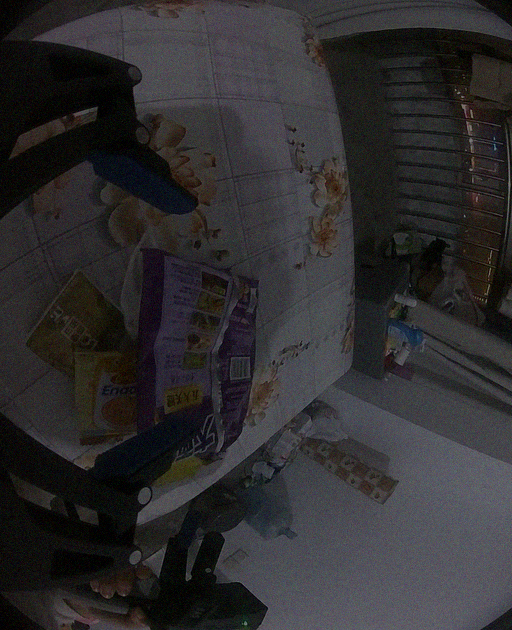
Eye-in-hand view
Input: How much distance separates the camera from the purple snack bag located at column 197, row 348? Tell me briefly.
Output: Roughly 22.5 cm from the viewpoint.
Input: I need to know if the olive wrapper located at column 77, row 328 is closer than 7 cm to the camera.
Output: no
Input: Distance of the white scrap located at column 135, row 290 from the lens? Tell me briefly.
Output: About 21.6 cm.
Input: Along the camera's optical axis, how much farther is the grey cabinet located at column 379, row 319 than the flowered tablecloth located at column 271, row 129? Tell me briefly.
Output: Around 75.9 cm deeper.
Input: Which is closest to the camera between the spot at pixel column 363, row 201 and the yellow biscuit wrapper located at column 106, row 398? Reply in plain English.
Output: The yellow biscuit wrapper located at column 106, row 398, it seems.
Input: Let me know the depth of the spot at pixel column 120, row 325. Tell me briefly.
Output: Roughly 19.0 cm.
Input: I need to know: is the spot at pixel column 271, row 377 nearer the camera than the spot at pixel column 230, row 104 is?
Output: no
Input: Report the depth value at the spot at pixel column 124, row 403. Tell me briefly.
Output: 20.5 cm, roughly.
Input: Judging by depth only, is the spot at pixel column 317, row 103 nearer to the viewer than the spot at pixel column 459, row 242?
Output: yes
